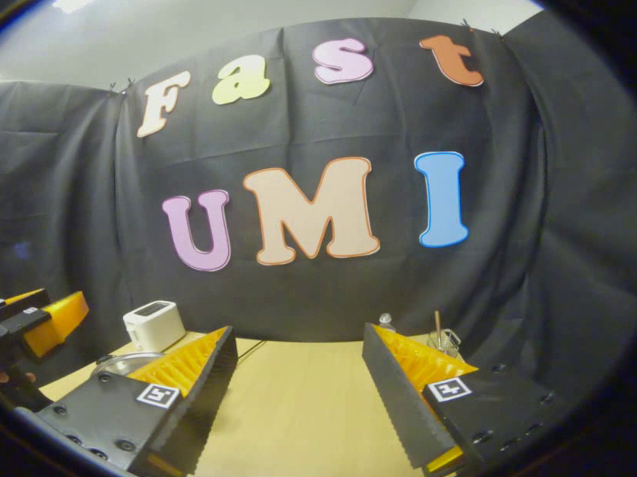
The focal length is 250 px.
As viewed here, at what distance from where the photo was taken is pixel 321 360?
677mm

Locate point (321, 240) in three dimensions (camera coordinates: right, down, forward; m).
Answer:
(0.010, 0.007, 0.713)

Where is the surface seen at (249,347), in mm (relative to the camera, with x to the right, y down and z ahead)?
(-232, 438, 767)

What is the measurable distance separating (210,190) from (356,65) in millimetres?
682

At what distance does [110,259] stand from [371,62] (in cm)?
127.9

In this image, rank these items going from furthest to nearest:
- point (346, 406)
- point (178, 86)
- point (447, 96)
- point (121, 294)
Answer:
point (121, 294)
point (178, 86)
point (447, 96)
point (346, 406)

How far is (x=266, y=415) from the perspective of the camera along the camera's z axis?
43.0 cm

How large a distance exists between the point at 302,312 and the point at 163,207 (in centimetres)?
62.9

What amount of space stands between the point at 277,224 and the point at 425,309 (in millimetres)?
557

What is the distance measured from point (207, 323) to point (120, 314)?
0.43 meters

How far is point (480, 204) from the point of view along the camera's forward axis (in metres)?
0.63

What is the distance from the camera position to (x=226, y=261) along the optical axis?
2.507ft

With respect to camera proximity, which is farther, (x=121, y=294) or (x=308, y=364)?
(x=121, y=294)

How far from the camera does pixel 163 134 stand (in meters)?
0.70

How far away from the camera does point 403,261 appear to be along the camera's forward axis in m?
0.70

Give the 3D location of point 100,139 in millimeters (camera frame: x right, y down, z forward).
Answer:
(-908, -471, 655)

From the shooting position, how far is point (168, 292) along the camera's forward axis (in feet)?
2.61

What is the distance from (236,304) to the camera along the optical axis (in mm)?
794

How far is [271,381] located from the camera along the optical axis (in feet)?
1.89

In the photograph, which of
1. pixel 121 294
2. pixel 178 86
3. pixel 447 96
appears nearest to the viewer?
pixel 447 96

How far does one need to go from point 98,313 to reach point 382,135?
135.1 centimetres

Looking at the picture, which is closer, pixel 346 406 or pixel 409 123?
pixel 346 406
